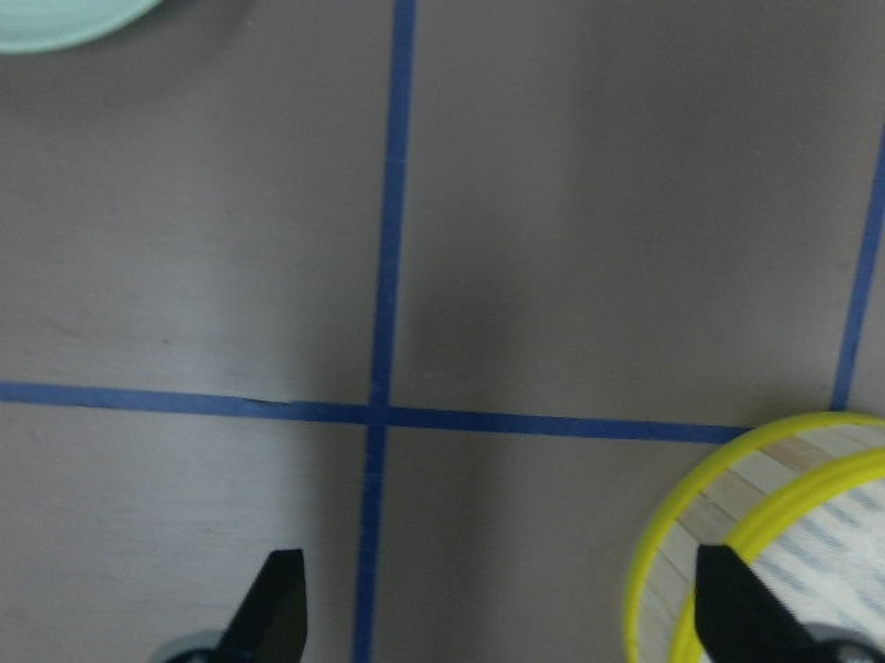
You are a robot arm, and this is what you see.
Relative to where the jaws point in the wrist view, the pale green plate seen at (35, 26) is 7 inches up.
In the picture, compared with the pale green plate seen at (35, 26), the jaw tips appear lower.
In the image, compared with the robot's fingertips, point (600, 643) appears lower.
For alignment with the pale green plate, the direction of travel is left.
